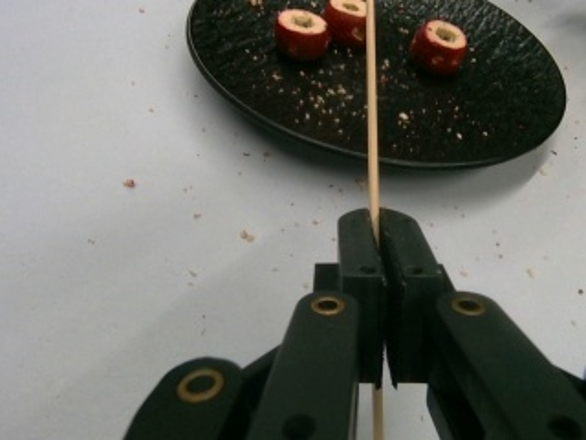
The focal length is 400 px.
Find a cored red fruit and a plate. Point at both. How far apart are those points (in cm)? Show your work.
Cored red fruit: pixel (438, 50), depth ≈ 21.5 cm
Plate: pixel (462, 121), depth ≈ 19.9 cm
Difference across the image ≈ 4.4 cm
Depth difference = 21.5 - 19.9 = 1.6 cm
Straight-line distance = √(difference across the image² + depth difference²) = √(4.4² + 1.6²) = 4.7 cm
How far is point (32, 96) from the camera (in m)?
0.18
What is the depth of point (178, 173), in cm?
16.9
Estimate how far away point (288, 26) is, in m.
0.20
